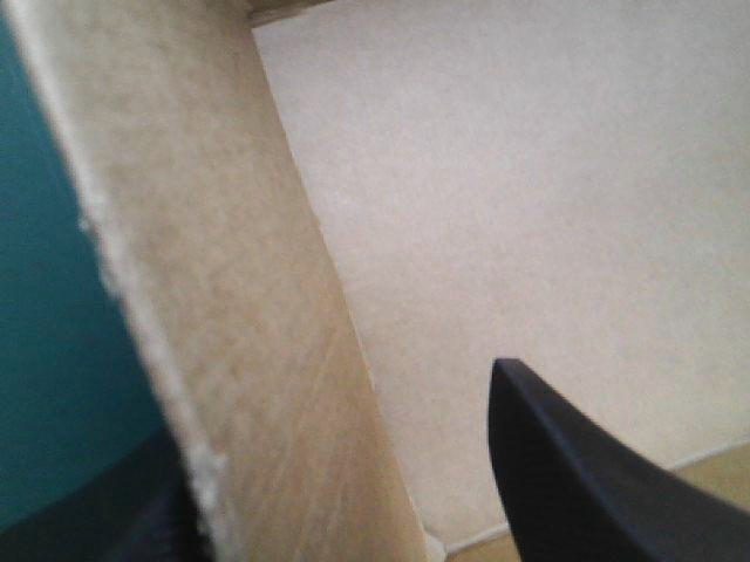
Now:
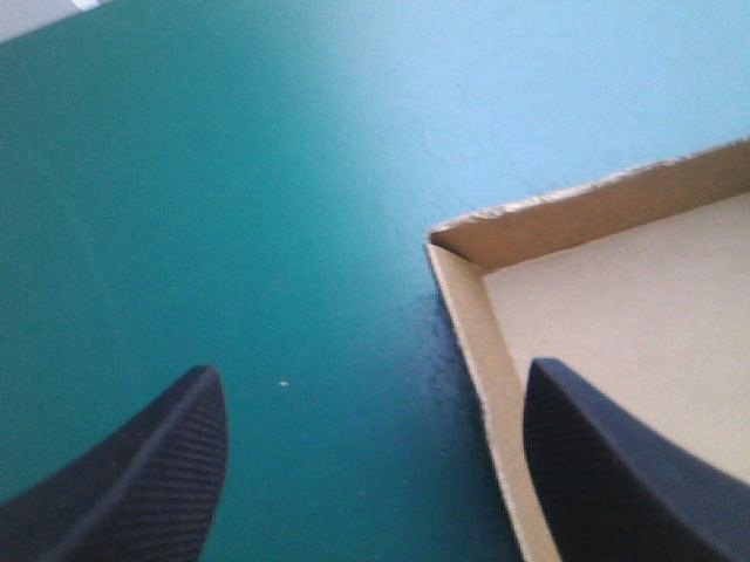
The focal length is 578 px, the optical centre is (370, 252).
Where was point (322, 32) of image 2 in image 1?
out of view
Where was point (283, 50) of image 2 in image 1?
out of view
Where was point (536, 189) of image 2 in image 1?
out of view
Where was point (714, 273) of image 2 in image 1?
out of view
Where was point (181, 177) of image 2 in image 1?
out of view
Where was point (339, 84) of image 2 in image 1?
out of view
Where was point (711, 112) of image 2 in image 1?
out of view
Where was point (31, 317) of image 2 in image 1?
out of view
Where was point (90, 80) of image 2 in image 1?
out of view
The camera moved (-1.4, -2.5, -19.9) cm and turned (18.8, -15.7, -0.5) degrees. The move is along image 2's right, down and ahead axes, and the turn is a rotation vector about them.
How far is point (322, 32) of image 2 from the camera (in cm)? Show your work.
Match in image 1: out of view, so can't triangulate
Depth ≈ 44.1 cm
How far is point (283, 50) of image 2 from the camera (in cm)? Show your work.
Match in image 1: out of view, so can't triangulate
Depth ≈ 44.4 cm
